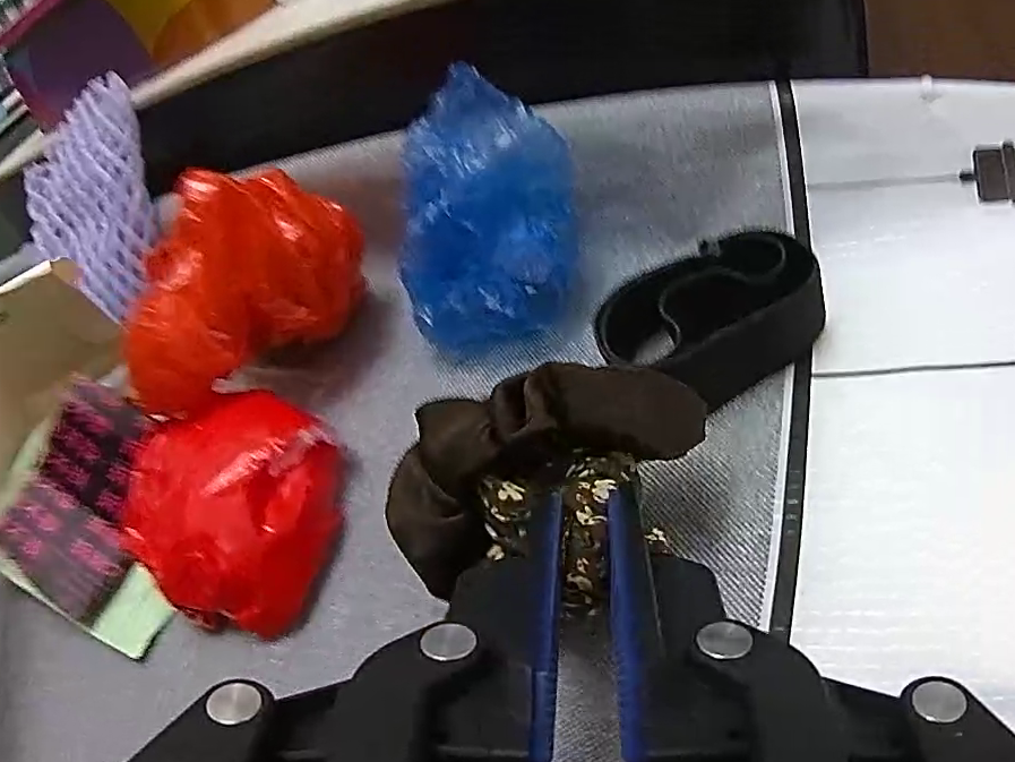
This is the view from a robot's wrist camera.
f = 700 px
Operator: Compare the red bag located at (233, 520) with the dark brown scrunchie: which one is closer to the camera? Tell me briefly.
Robot: the dark brown scrunchie
Operator: the blue bag located at (491, 188) how wide
Answer in a sentence.
Robot: My estimate is 0.052 m.
Operator: Find the distance between the blue bag located at (491, 188) and the camera. Answer in a sentence.
Robot: The camera is 0.193 m from the blue bag located at (491, 188).
